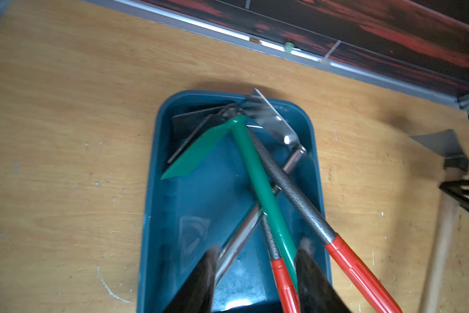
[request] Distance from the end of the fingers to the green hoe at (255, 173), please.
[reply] About 145 millimetres from the green hoe at (255, 173).
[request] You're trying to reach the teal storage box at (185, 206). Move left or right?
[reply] I'd say left.
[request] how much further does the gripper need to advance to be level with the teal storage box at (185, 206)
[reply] 162 millimetres along the approach axis.
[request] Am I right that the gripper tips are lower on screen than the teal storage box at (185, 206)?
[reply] Yes.
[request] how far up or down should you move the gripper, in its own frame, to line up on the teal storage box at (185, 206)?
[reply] Go 110 millimetres down.
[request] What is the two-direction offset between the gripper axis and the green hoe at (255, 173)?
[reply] The gripper should go 7 millimetres right and 37 millimetres down.
